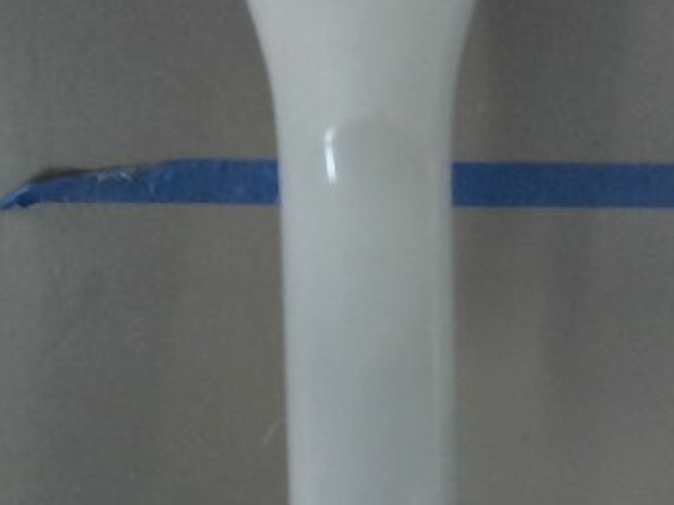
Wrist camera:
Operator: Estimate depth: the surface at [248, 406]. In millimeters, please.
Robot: 216 mm
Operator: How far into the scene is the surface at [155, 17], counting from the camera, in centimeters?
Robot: 17.4 cm
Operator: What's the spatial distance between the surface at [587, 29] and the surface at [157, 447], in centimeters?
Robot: 13.2 cm
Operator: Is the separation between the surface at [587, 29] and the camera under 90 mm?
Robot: No
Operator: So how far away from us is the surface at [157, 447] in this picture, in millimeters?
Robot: 220 mm
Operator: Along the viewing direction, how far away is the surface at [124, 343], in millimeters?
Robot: 206 mm
